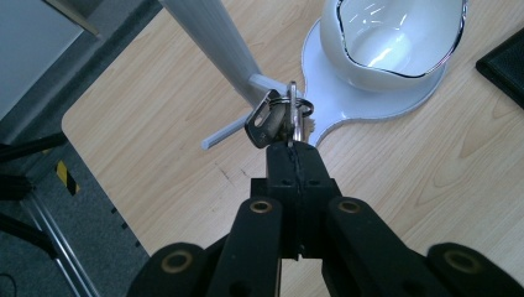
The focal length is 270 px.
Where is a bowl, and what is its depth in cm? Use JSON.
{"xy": [389, 40], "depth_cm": 31.9}
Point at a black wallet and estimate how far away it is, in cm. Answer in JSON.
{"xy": [501, 64], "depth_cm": 28.3}
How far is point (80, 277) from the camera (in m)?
1.019
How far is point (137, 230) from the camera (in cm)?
35.9
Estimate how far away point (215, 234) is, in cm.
33.3
